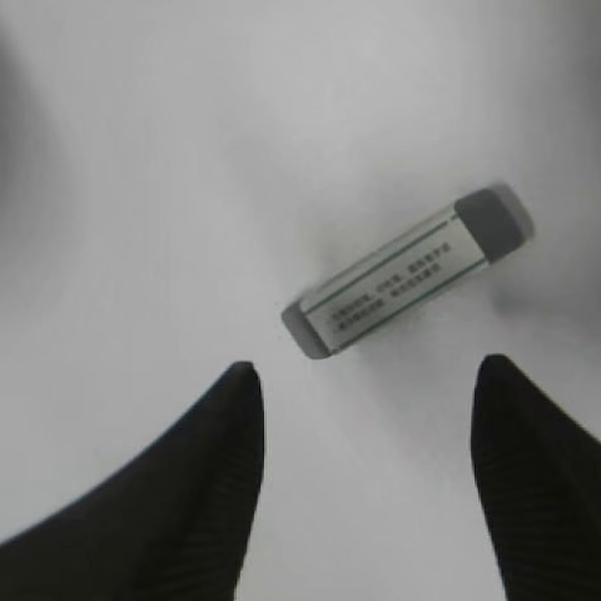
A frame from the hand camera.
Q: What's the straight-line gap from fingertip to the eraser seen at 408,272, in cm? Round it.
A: 4 centimeters
